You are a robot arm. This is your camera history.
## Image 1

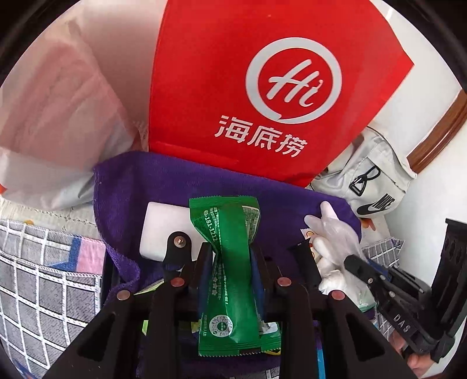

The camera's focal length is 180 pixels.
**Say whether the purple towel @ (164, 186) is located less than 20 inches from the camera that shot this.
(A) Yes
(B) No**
(A)

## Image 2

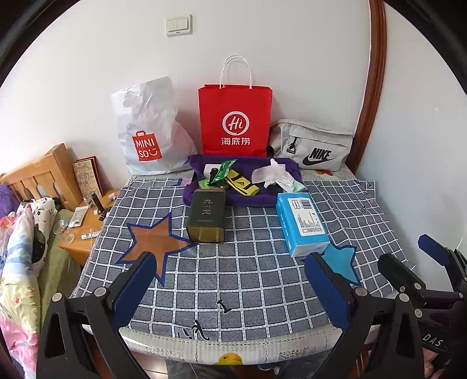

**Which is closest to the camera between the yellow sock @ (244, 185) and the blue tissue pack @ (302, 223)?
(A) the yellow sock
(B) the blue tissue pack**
(B)

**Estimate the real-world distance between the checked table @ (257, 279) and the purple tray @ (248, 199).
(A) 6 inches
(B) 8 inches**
(B)

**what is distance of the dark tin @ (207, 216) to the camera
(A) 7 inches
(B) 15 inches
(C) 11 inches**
(B)

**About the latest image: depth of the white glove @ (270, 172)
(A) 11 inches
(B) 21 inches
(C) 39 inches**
(B)

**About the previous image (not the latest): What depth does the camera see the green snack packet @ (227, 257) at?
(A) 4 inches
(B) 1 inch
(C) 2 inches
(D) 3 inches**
(A)

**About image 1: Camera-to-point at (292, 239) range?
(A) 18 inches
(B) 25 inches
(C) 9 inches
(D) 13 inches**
(C)

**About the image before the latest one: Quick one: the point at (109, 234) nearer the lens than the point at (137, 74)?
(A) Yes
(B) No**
(A)

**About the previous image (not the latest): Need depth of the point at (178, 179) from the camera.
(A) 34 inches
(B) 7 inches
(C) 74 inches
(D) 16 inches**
(B)

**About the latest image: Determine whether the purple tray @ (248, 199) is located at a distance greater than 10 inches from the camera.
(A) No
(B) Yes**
(B)

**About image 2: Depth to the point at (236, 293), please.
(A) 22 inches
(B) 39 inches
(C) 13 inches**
(C)

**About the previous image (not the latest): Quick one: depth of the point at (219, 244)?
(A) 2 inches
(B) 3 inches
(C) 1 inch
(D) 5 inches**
(D)

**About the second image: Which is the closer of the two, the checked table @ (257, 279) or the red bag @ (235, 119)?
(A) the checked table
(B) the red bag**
(A)

